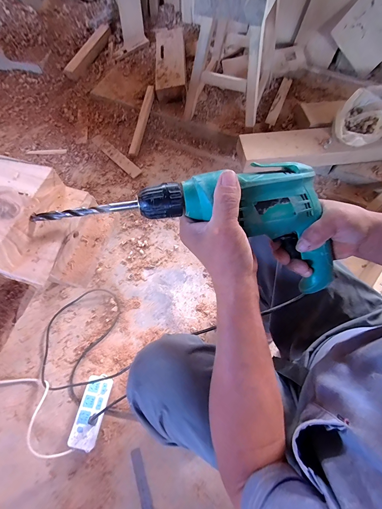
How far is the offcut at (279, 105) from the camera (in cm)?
124.0
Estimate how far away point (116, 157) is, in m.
1.214
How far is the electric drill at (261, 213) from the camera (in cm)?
30.6
